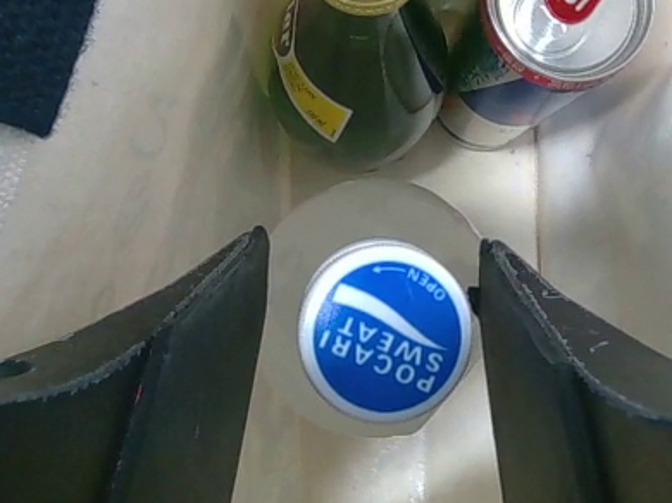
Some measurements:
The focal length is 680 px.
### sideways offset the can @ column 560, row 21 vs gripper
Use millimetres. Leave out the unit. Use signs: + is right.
53

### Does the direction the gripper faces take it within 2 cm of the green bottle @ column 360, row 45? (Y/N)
Y

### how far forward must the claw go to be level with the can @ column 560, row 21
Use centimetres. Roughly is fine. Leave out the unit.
8

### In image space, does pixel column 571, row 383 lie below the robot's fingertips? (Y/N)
Y

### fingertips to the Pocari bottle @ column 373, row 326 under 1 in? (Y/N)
N

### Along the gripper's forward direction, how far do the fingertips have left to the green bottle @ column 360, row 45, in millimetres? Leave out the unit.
61

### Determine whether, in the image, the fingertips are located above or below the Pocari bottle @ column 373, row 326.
above

